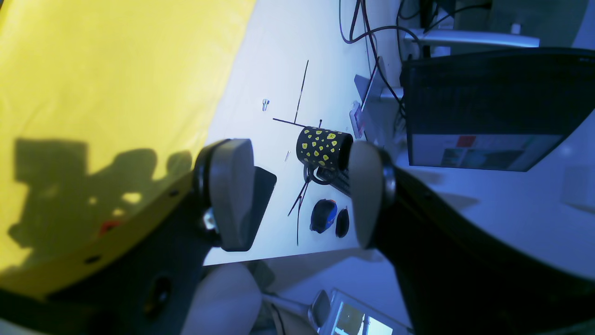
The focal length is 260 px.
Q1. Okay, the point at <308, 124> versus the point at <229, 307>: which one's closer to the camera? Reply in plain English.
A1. It looks like the point at <308, 124> is nearer.

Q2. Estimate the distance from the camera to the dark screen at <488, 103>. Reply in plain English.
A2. 74 cm, roughly.

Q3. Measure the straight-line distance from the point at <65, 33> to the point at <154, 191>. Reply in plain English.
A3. Estimated: 16 cm.

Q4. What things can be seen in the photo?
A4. A yellow sheet, a dark mug with yellow spots, a monitor, cables, a flat black object and some small items are on or around a white table.

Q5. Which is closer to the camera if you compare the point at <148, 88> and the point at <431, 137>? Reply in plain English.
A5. That would be the point at <148, 88>.

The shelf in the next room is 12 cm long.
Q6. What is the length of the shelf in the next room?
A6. 12 cm.

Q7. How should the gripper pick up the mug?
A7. Grip it gently and keep it level.

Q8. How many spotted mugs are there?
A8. Just one.

